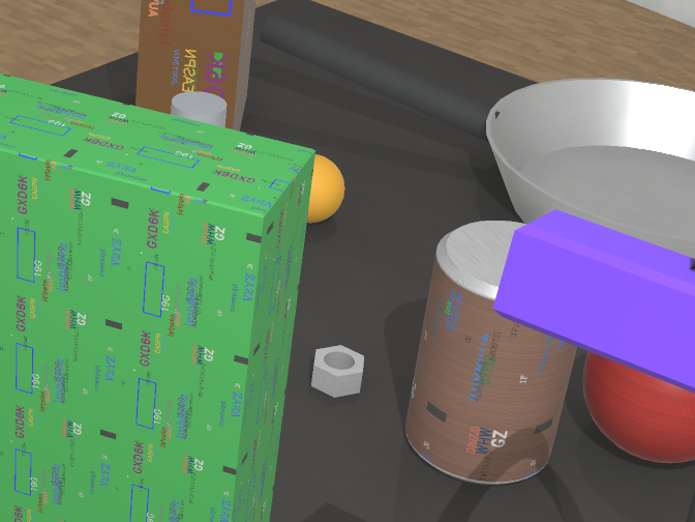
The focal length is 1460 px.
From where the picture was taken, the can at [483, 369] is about 67cm away.
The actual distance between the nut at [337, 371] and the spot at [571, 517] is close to 14cm.
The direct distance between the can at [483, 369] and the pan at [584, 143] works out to 42cm.
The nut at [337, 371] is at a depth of 75cm.
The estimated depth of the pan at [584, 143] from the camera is 106cm.
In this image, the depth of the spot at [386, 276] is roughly 87cm.
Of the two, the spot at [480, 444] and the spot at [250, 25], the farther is the spot at [250, 25].
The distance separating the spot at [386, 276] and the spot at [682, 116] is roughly 31cm.
